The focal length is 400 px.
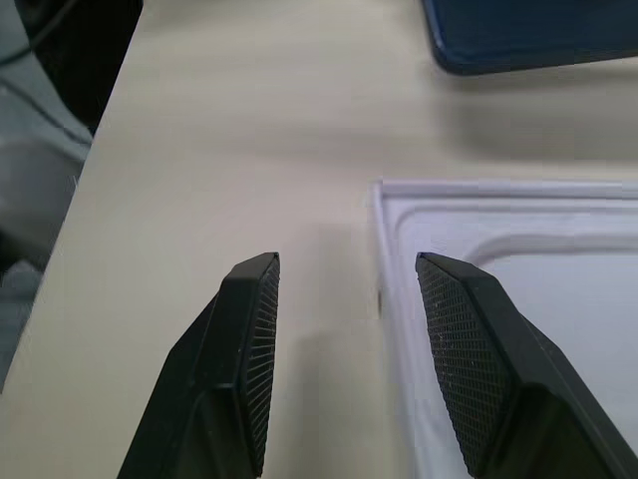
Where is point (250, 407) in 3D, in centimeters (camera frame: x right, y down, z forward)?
(-1.0, 2.7, 6.4)

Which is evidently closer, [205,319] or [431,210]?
[205,319]

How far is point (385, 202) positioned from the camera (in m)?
0.16

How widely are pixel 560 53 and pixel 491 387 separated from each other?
15.6cm

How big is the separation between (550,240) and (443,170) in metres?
0.05

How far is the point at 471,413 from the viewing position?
70mm

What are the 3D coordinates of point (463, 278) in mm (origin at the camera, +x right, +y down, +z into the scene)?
(29, 8, 75)

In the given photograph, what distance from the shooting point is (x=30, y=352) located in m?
0.14

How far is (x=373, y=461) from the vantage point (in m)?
0.11

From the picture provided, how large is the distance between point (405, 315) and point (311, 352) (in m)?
0.04

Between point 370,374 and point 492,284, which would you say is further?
point 370,374

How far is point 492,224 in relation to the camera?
15.5 cm

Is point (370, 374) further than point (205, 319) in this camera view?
Yes

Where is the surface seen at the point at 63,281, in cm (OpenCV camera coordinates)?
(-9.6, 1.7, 15.0)

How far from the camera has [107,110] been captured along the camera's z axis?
0.654 ft

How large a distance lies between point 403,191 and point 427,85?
0.08 meters

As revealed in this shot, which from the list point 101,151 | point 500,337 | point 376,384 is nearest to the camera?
point 500,337

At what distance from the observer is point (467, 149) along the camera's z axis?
18.2cm

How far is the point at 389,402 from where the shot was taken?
4.83 inches

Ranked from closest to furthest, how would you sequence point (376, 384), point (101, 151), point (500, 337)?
point (500, 337), point (376, 384), point (101, 151)

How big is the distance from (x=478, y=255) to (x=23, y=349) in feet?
0.55

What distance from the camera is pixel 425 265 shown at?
3.90 inches
